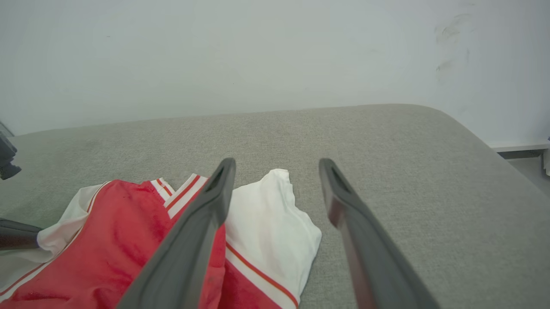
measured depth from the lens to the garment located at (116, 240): 201 mm
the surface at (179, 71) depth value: 547 mm
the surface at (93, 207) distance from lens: 244 mm
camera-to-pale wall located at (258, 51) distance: 518 mm
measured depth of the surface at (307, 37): 498 mm
